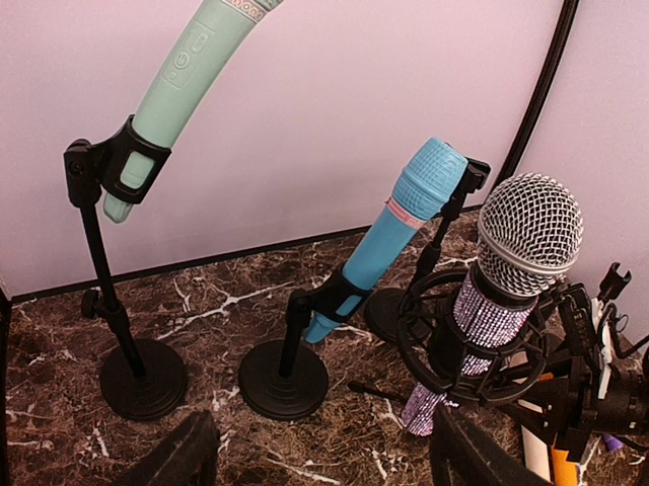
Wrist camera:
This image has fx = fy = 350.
Q: Splitting the image with a vertical line between the sparkly microphone located at (530, 225) and the blue microphone located at (427, 182), is the sparkly microphone located at (530, 225) in the right or left part? Format: JSON
A: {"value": "right"}
Q: In a mirror-image copy of this picture, where would the blue microphone located at (427, 182) be relative to the sparkly microphone located at (530, 225): left or right? Format: JSON
A: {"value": "right"}
